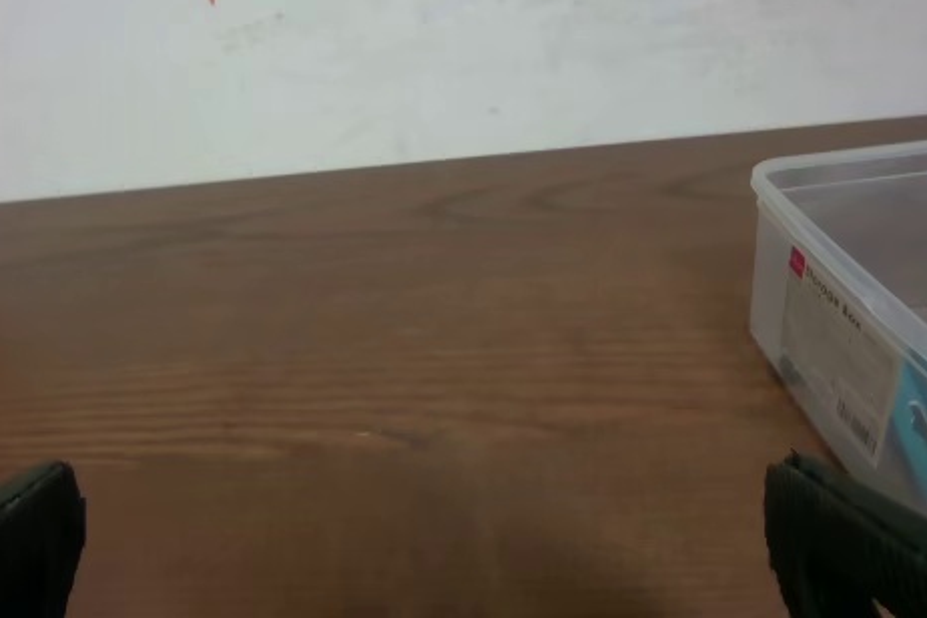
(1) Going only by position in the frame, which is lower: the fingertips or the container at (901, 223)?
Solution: the fingertips
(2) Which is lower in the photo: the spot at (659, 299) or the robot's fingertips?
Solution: the robot's fingertips
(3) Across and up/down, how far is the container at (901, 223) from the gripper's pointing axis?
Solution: 23.9 cm right, then 6.2 cm down
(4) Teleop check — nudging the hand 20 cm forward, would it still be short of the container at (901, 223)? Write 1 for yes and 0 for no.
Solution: 1
